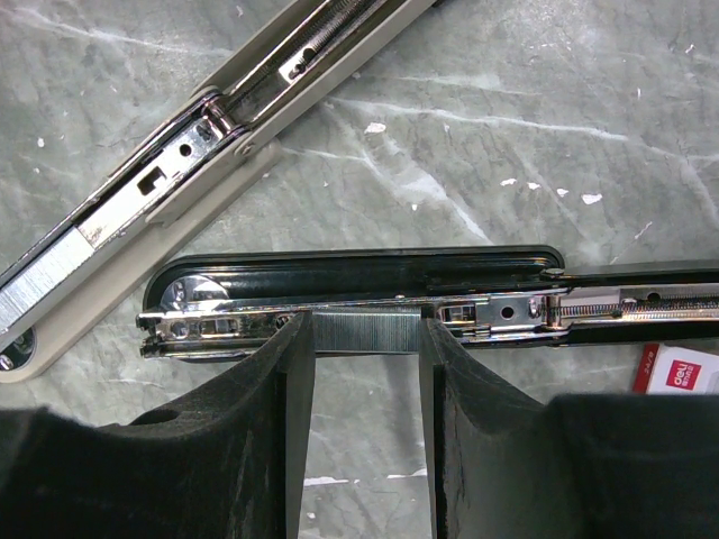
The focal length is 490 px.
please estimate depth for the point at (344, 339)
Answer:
Estimated at 15.3 cm.
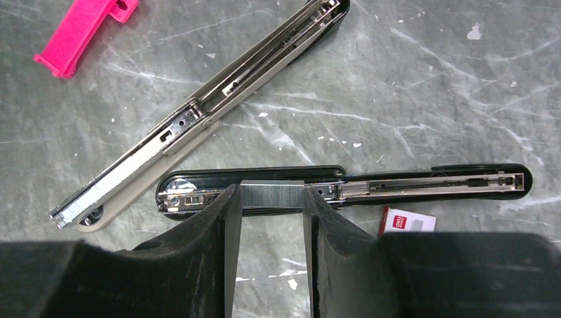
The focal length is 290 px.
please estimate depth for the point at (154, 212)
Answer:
Estimated at 24.6 cm.
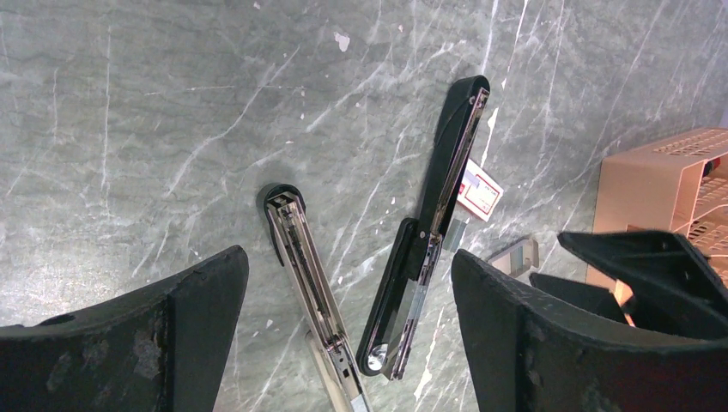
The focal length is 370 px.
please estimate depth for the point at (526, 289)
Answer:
Estimated at 9.8 cm.
